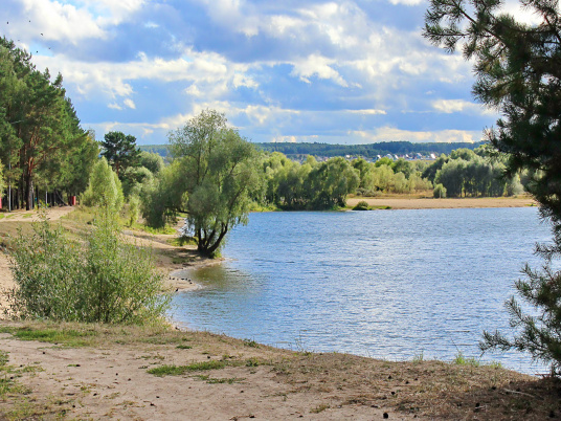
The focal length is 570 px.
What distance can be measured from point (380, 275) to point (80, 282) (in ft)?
76.6

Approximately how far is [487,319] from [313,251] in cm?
2689

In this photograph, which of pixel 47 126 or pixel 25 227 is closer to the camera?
pixel 25 227

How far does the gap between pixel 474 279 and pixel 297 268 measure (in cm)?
1172

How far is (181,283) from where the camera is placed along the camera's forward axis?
31889 millimetres

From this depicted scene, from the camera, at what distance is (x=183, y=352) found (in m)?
11.2

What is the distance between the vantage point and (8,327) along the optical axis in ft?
42.1

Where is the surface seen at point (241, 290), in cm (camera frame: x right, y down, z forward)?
(-208, 426, 3022)

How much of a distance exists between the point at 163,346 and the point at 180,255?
30880 millimetres

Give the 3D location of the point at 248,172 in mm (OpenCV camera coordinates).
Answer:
(-2371, -2847, 42263)

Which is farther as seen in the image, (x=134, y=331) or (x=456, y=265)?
(x=456, y=265)

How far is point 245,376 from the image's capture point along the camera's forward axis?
9205 mm

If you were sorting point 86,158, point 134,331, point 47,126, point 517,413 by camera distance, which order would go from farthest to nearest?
point 86,158 > point 47,126 > point 134,331 > point 517,413

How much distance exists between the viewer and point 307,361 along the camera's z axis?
1028 centimetres

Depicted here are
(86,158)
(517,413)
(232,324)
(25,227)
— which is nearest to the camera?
(517,413)

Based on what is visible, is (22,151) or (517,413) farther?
(22,151)

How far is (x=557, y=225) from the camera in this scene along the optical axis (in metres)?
7.32

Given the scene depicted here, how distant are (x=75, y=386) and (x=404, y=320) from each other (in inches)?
637

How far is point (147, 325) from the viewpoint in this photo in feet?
49.1

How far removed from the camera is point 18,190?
62578 mm

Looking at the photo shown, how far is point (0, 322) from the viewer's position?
544 inches

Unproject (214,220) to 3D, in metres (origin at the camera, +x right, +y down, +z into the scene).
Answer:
(-4.91, 0.73, 42.02)

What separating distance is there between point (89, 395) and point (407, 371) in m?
4.88
